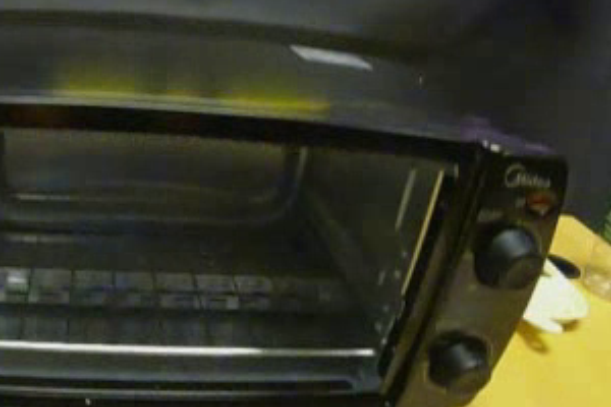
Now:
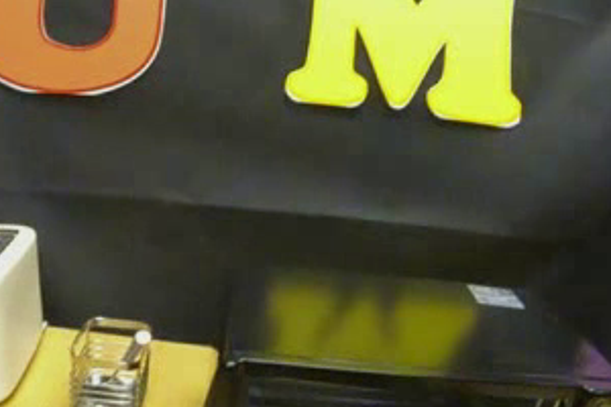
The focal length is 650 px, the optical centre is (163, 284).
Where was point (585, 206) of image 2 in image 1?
[449, 8]
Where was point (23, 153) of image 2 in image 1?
out of view
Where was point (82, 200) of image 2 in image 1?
out of view
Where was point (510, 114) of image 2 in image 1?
out of view
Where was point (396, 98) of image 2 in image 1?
out of view
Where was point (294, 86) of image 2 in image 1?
out of view
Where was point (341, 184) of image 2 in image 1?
out of view
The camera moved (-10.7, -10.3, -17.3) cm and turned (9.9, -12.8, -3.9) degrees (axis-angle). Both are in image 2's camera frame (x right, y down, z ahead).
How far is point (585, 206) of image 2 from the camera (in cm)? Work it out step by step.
Same point in image 1: (449, 8)
Lens distortion: too large to triangulate
Estimated depth ≈ 80.8 cm
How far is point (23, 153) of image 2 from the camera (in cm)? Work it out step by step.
Same point in image 1: out of view, so can't triangulate
Estimated depth ≈ 88.2 cm
